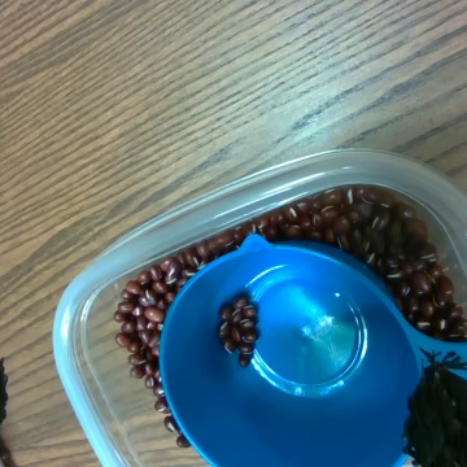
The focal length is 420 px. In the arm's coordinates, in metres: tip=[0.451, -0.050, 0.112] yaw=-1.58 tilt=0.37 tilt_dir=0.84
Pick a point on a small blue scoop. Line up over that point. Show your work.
Small blue scoop: pixel (308, 409)
Where the gripper would land: (271, 278)
Gap right in the picture ≈ 0.017 m
Gap up in the picture ≈ -0.051 m
Picture right, in the arm's axes = (cos(yaw), sin(yaw)) = (cos(-1.58), sin(-1.58)) = (-0.009, -1.000)
Picture up, in the arm's axes = (-sin(yaw), cos(yaw)) = (1.000, -0.009)
Move = gap right × picture right + gap up × picture up = 0.017 × (-0.009, -1.000) + (-0.051) × (1.000, -0.009) = (-0.051, -0.017) m
Goal = tip + move = (0.451, -0.050) + (-0.051, -0.017) = (0.400, -0.067) m
Distance to move = √((-0.051)² + (-0.017)²) = 0.054 m
Lined up to begin with (within 0.02 m)? 0.054 ≥ 0.02, so no
